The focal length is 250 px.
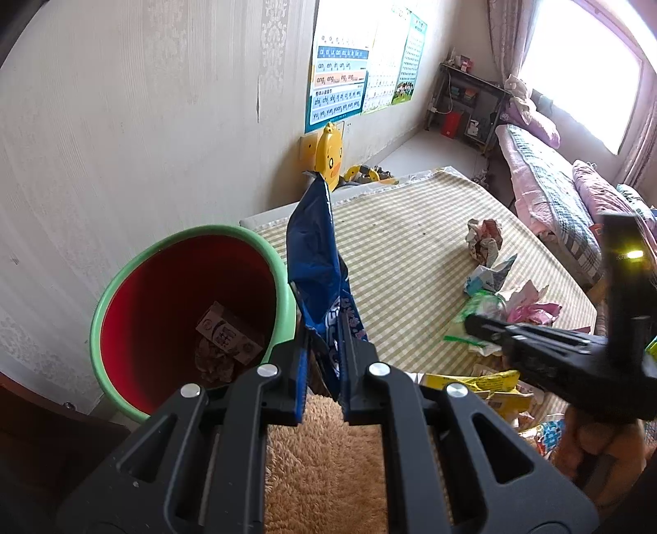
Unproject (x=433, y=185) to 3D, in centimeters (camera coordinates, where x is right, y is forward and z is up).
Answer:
(22.6, 49.0, 15.5)

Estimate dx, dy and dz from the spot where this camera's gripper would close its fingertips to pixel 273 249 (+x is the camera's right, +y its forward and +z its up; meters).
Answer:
(-0.055, 0.129, 0.043)

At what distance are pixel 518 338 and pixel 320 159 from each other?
2.363 ft

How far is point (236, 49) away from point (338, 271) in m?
0.515

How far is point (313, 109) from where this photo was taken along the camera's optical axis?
68.0 cm

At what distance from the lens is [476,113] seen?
6.424 feet

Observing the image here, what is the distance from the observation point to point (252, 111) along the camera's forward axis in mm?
495

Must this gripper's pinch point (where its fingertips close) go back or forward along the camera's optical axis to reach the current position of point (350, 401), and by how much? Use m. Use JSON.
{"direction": "back", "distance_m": 0.062}

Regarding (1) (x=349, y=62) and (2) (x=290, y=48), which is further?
(1) (x=349, y=62)

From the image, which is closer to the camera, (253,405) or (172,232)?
(253,405)

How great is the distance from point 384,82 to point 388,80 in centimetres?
4.3

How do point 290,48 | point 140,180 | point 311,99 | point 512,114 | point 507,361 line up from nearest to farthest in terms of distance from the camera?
point 507,361
point 140,180
point 290,48
point 311,99
point 512,114

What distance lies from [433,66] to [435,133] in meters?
0.741

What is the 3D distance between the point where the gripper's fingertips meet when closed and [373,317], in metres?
0.159

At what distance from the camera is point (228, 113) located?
1.455 ft

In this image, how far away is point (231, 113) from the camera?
449 millimetres

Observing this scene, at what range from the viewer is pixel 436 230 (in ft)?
1.286

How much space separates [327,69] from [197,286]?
0.699 m

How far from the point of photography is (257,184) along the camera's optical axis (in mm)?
655

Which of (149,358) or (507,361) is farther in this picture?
(149,358)

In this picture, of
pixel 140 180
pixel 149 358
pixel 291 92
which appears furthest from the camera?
pixel 291 92

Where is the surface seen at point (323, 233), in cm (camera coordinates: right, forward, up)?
(-0.2, 11.5, 1.1)

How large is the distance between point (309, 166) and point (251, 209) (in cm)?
27.9

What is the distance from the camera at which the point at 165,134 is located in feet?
1.134

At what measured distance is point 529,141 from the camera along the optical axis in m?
1.078

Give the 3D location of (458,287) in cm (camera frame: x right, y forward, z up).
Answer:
(18.4, 31.9, -4.2)

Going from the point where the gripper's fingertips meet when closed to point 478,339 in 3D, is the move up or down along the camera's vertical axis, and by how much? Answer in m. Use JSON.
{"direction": "down", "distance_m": 0.033}
